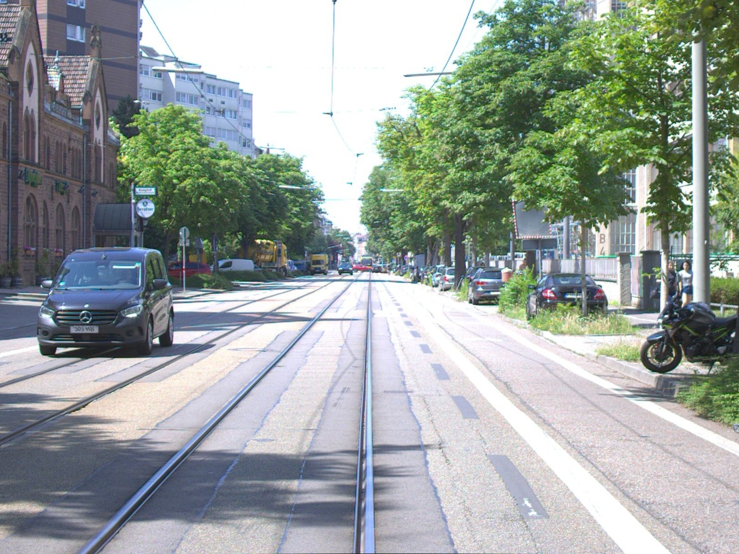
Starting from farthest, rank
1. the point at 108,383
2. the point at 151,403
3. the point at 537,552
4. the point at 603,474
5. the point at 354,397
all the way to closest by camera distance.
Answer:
1. the point at 108,383
2. the point at 354,397
3. the point at 151,403
4. the point at 603,474
5. the point at 537,552

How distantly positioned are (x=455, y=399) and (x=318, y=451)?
17.4ft

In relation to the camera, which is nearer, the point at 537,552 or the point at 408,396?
the point at 537,552

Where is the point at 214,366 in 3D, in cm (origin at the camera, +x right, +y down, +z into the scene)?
(-233, 133, 2379)

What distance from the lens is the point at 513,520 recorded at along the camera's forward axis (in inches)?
378

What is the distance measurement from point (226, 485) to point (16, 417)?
538cm

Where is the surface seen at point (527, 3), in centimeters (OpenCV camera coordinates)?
(476, -821, 4765)

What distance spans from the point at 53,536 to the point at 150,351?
1851 cm

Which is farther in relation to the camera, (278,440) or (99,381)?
(99,381)

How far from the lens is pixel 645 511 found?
10102 millimetres

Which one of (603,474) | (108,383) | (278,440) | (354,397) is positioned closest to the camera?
(603,474)

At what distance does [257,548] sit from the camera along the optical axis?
8676mm

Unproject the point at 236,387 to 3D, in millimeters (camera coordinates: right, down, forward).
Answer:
(-1667, 1376, 19905)

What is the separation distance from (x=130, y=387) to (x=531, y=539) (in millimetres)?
11419

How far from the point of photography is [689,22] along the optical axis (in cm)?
2269

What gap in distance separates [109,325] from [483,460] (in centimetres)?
1437

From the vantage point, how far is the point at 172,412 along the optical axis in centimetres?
1625

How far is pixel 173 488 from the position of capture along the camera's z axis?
1110cm

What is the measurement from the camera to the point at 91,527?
927cm

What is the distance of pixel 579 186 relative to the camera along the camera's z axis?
120 feet

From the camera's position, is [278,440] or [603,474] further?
[278,440]

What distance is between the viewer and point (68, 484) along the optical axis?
1094 cm

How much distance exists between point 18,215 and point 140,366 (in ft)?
142
